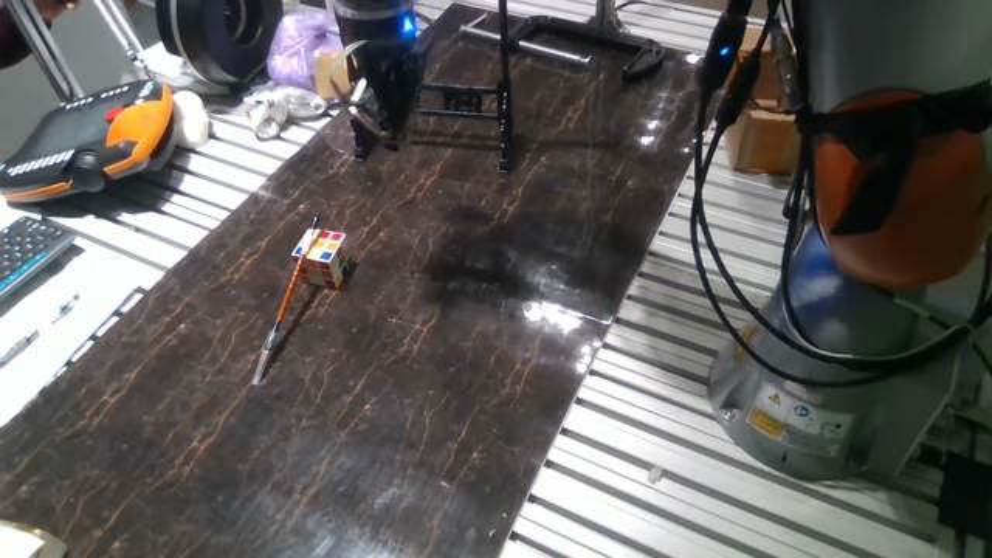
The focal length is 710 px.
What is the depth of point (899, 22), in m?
0.44
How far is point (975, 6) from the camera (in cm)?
42.4
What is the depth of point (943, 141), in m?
0.45
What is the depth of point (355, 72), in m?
0.75
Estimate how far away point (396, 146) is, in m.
0.83
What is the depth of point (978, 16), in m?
0.43
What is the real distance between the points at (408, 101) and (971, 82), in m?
0.56
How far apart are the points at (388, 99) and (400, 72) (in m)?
0.03
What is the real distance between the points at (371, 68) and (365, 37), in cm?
3.9
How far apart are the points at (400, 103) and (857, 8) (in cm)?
49.5
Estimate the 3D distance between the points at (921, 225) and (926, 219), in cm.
0.5
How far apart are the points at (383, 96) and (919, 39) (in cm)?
51.6
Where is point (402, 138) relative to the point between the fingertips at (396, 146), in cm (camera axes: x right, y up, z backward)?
0.8, 0.8, 0.7
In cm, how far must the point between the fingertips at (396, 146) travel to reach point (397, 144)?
1.8
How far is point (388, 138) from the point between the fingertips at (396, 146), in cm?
3.2
